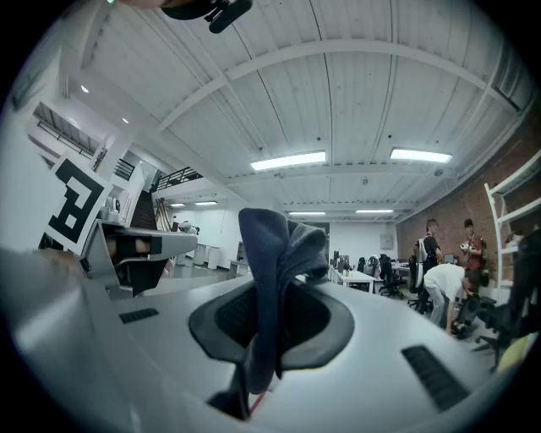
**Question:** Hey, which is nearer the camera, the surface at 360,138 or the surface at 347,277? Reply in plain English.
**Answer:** Weighing the surface at 360,138 against the surface at 347,277 for camera distance, the nearer is the surface at 360,138.

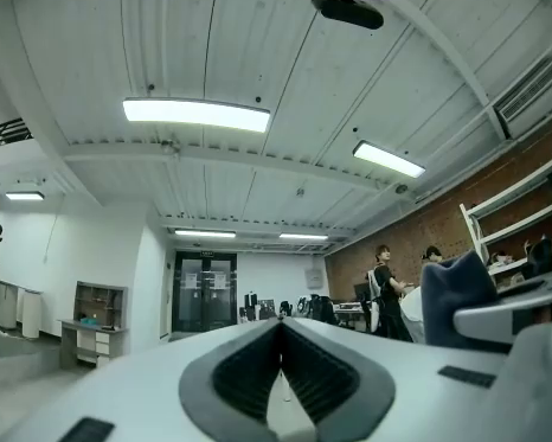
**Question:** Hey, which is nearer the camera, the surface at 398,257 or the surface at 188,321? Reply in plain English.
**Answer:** Weighing the surface at 398,257 against the surface at 188,321 for camera distance, the nearer is the surface at 398,257.

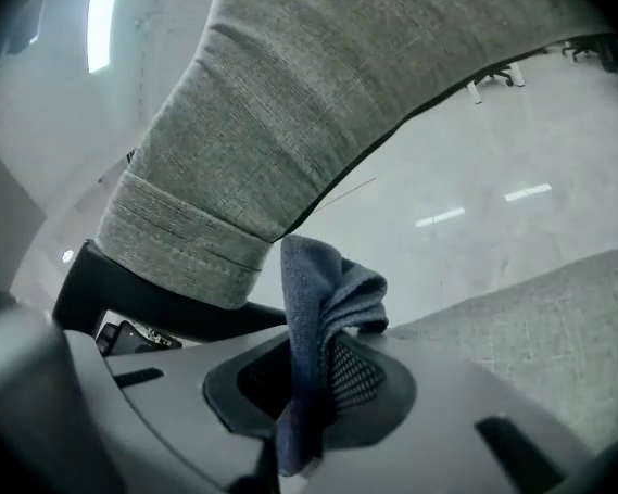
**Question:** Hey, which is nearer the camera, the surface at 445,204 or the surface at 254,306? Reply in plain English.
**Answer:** Weighing the surface at 445,204 against the surface at 254,306 for camera distance, the nearer is the surface at 254,306.

